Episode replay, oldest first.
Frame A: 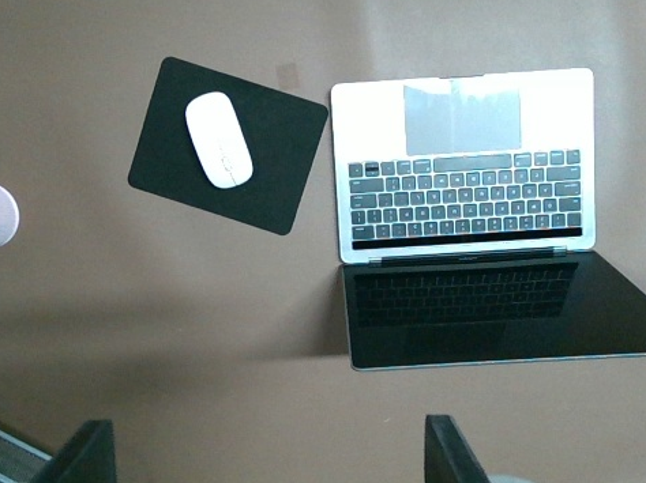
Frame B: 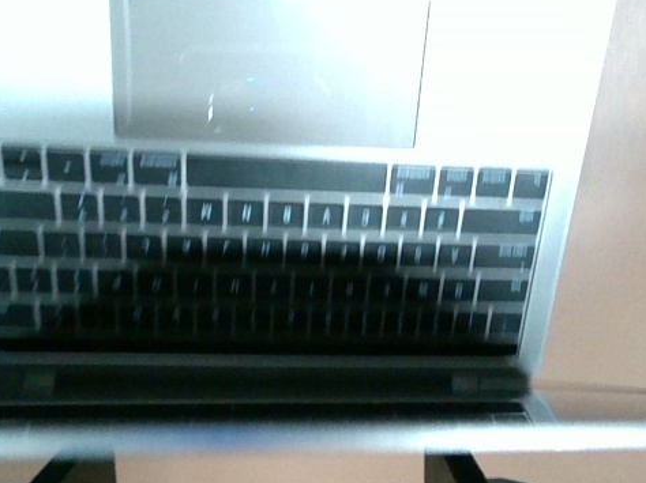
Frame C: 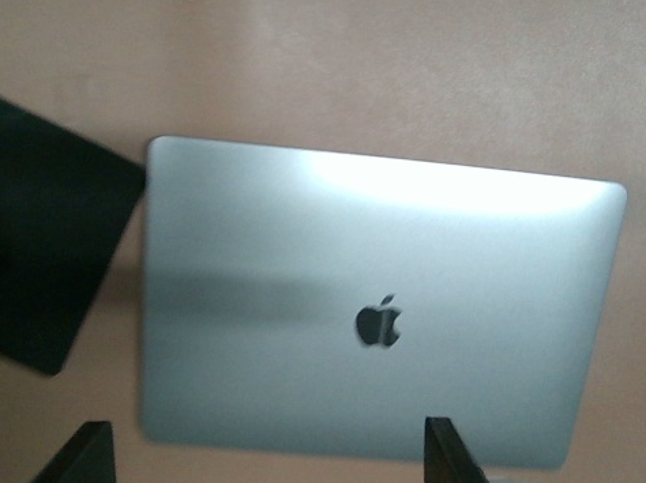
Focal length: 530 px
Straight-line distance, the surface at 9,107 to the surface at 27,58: 0.033 m.
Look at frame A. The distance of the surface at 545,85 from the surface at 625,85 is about 0.095 m.
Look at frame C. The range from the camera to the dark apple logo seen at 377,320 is 0.354 m.
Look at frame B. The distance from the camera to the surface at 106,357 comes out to 0.261 m.
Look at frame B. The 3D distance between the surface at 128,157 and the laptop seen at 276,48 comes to 0.081 m.
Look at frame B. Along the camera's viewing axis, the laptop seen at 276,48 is 0.225 m out.
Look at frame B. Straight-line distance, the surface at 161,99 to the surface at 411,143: 0.114 m.
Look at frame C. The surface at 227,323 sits 0.348 m from the camera.
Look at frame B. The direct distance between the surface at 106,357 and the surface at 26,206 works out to 0.083 m.
